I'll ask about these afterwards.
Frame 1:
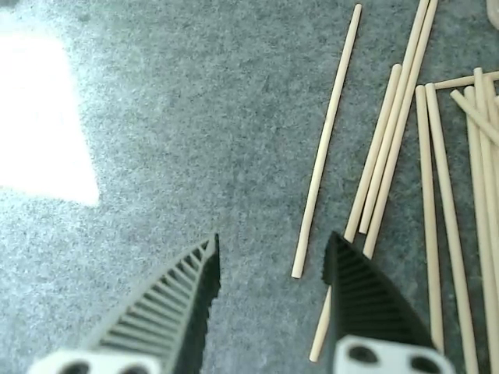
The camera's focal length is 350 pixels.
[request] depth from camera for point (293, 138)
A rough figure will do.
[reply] About 9 in.
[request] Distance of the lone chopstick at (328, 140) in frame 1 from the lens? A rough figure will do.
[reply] About 9 in.
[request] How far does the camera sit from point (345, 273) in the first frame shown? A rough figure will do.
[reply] About 4 in.
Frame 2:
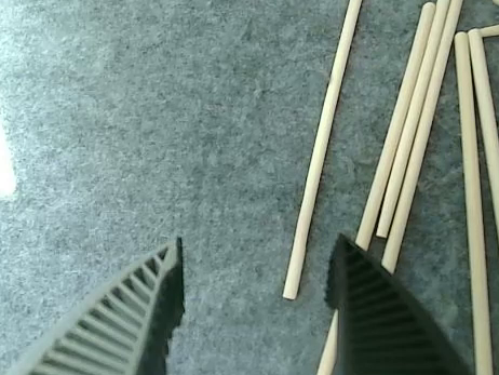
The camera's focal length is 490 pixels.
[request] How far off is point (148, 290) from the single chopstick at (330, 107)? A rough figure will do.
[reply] About 6 in.
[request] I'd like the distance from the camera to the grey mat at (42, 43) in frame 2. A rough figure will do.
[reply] About 10 in.
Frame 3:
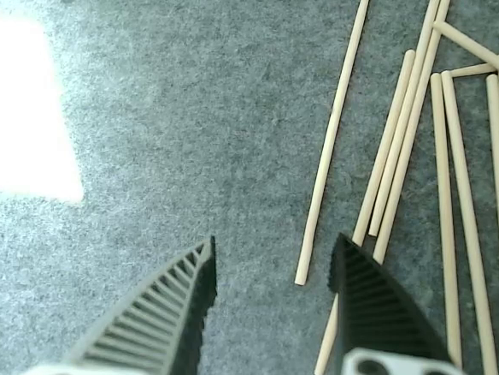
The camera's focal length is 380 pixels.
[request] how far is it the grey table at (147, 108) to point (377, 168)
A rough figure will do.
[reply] About 6 in.
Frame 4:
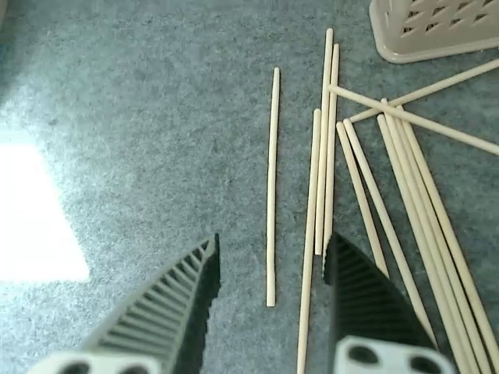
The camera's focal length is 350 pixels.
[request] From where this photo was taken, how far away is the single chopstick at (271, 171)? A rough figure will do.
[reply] About 11 in.
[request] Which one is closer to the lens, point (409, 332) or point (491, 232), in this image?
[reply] Point (409, 332).
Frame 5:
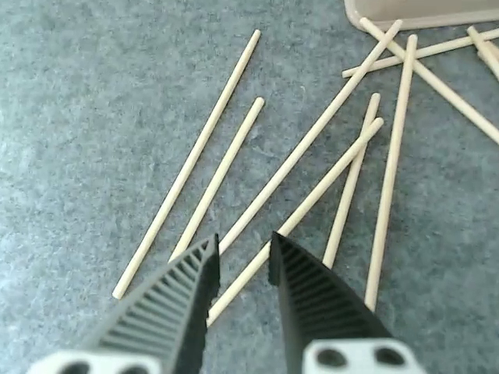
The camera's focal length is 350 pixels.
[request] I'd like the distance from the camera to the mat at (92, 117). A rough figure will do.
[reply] About 9 in.
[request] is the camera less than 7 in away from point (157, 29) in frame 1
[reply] No.
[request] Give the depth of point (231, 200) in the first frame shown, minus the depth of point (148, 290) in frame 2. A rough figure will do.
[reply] 5 in.
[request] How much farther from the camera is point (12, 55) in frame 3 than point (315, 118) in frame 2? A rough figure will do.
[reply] 2 in.
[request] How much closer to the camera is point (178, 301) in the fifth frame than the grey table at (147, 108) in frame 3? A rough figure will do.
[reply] 6 in.
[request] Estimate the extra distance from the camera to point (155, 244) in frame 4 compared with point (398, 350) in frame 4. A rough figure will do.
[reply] About 8 in.
